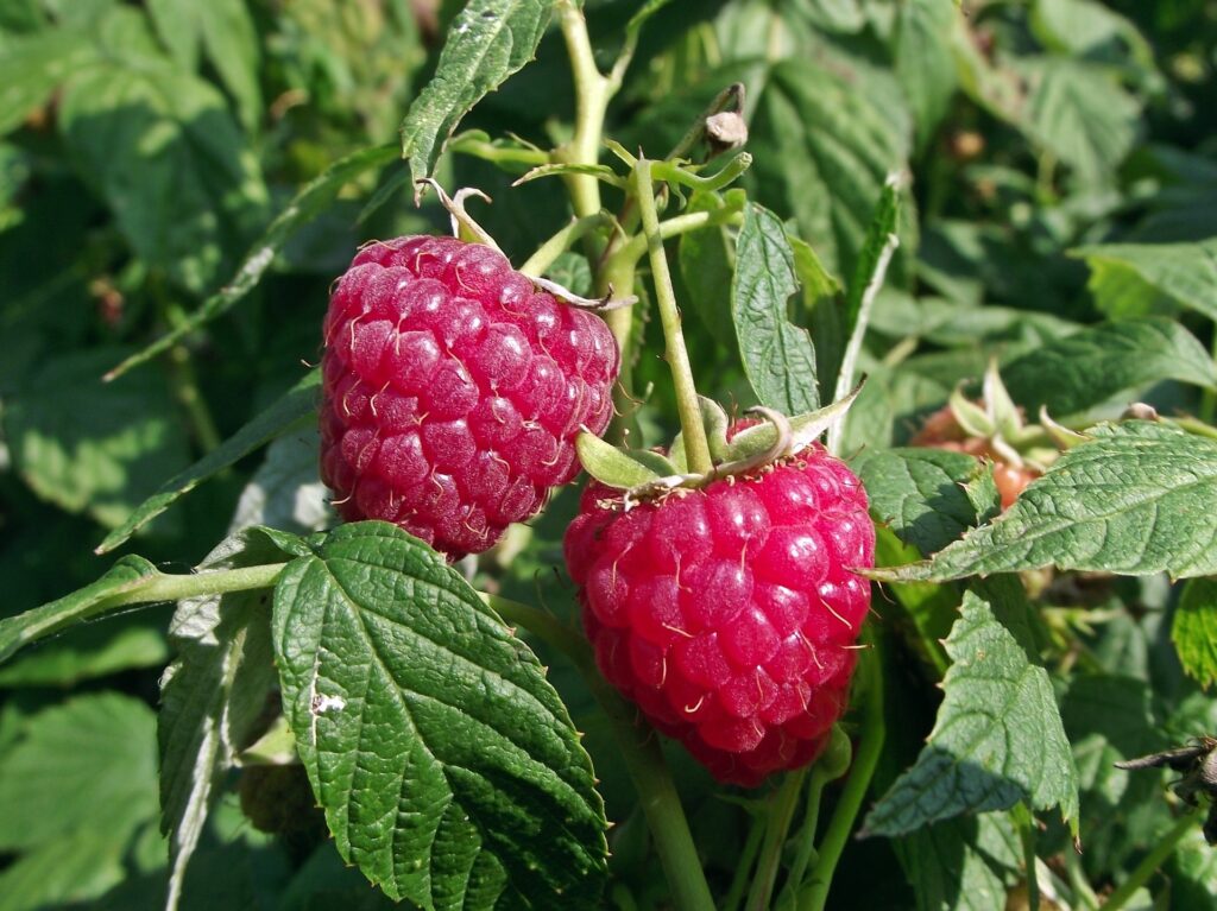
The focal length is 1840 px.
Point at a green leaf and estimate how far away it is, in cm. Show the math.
Pixel: (429, 729)
Edge pixels: (316, 548), (550, 905)
Size in the image = sqrt((550 - 316)^2 + (905 - 548)^2) = 427 px
Actual size: about 2.8 cm
Depth = focal length * actual size / size in the image = 1840 * 2.8 / 427 = 12.1 cm
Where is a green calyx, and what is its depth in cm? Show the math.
Pixel: (723, 449)
Edge pixels: (592, 475), (857, 396)
Size in the image = sqrt((857 - 592)^2 + (475 - 396)^2) = 277 px
Actual size: about 1.9 cm
Depth = focal length * actual size / size in the image = 1840 * 1.9 / 277 = 12.6 cm
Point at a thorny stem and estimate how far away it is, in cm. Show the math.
Pixel: (672, 326)
Edge pixels: (638, 160), (701, 472)
Size in the image = sqrt((701 - 638)^2 + (472 - 160)^2) = 318 px
Actual size: about 2.2 cm
Depth = focal length * actual size / size in the image = 1840 * 2.2 / 318 = 12.7 cm
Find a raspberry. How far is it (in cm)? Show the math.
Pixel: (730, 607)
Edge pixels: (725, 478), (745, 785)
Size in the image = sqrt((745 - 725)^2 + (785 - 478)^2) = 308 px
Actual size: about 2.1 cm
Depth = focal length * actual size / size in the image = 1840 * 2.1 / 308 = 12.5 cm
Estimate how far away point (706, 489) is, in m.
0.127
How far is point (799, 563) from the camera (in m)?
0.123
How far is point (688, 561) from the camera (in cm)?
12.3
